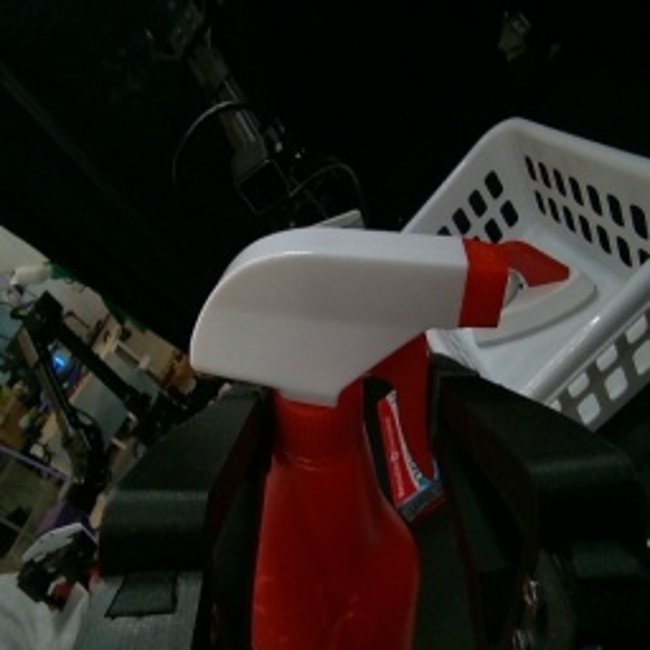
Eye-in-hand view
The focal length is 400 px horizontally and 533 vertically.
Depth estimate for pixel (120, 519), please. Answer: 7.1 centimeters.
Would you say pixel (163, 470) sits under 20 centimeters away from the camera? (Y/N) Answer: Y.
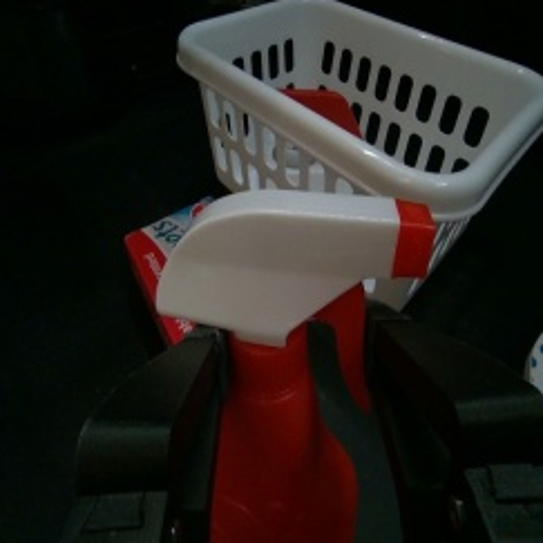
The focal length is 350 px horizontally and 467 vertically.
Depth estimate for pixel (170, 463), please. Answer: 7.2 centimeters.
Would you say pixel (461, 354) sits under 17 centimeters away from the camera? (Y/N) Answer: Y.
